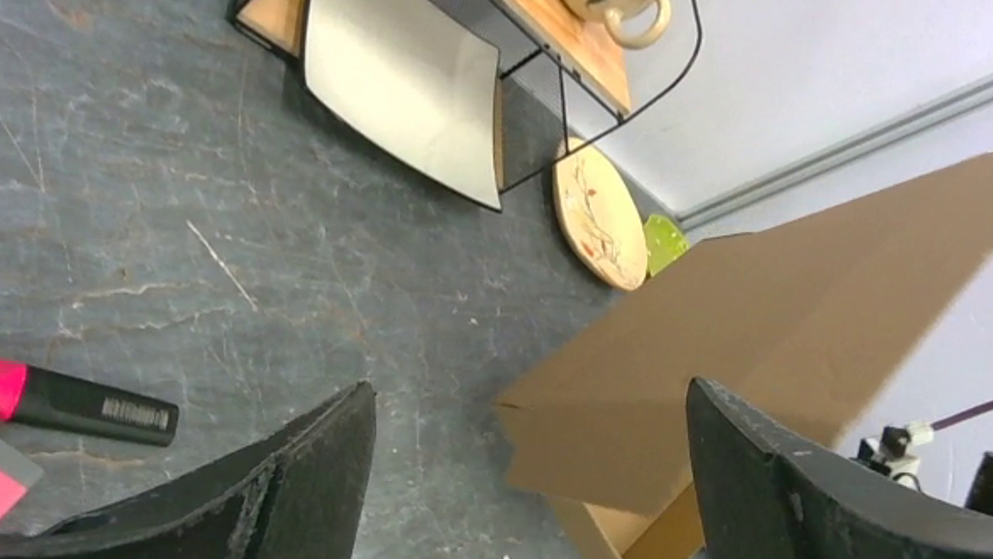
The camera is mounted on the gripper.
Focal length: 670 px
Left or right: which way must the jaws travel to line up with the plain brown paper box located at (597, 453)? Right
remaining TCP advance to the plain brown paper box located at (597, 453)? Roughly 0.104 m
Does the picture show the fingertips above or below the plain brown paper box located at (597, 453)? Above
